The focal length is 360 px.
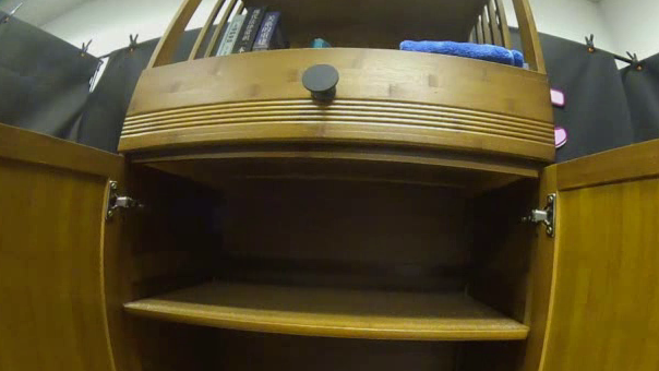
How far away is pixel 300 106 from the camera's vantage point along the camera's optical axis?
0.436 m

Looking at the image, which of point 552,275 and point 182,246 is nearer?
point 552,275

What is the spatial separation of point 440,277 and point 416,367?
0.839ft

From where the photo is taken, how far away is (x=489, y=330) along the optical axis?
36.6cm

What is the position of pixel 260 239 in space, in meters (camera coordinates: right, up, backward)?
(-0.157, -0.131, -0.772)

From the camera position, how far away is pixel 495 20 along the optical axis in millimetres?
667

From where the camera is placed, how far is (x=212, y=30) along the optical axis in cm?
77.2

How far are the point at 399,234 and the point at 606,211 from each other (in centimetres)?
50.5

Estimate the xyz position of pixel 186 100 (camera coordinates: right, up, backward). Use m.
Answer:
(-0.205, 0.146, -0.464)

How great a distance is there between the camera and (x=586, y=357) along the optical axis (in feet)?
0.783

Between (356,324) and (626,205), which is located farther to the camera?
(356,324)

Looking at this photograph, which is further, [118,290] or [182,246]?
[182,246]

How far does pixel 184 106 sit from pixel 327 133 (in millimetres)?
215

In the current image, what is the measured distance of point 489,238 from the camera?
1.857 ft

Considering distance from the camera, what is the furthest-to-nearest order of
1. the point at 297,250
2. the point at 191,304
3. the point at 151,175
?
the point at 297,250 → the point at 151,175 → the point at 191,304

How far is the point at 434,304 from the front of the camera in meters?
0.516

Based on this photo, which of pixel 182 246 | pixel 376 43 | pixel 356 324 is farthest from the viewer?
pixel 376 43

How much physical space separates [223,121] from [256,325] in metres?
0.296

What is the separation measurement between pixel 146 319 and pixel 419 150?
0.491 metres

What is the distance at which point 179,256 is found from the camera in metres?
0.602

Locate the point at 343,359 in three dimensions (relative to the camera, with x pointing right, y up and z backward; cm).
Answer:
(2.1, -44.9, -71.8)

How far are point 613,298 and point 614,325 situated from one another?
0.096 ft

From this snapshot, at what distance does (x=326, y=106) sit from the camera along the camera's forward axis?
1.417 feet
